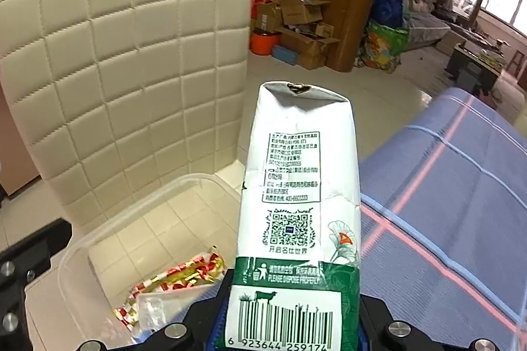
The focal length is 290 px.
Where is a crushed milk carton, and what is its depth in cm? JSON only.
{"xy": [293, 301], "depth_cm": 8.0}
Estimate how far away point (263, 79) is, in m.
1.830
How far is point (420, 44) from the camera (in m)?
3.005
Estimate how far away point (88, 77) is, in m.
0.287
